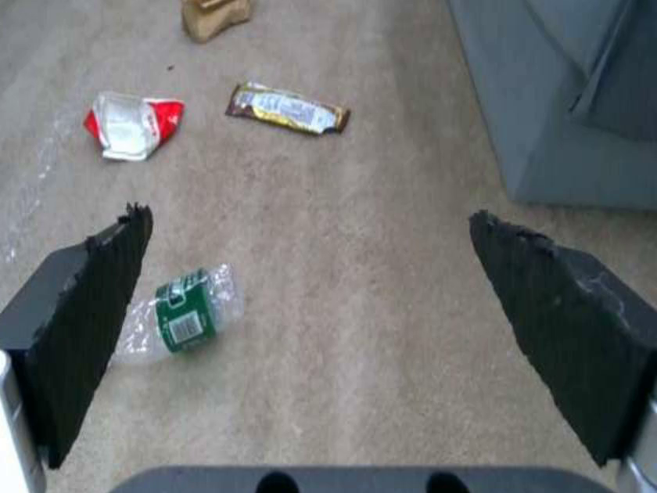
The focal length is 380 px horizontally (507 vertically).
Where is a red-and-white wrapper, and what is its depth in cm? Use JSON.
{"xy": [132, 123], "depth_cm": 61.7}
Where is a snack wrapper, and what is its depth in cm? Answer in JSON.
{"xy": [287, 107], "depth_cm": 64.5}
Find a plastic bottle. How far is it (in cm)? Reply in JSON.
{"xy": [180, 312], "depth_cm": 39.7}
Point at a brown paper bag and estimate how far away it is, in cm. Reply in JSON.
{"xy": [217, 1], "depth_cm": 80.3}
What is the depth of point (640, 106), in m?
0.352
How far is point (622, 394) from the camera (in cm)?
7.3
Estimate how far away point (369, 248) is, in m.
0.501
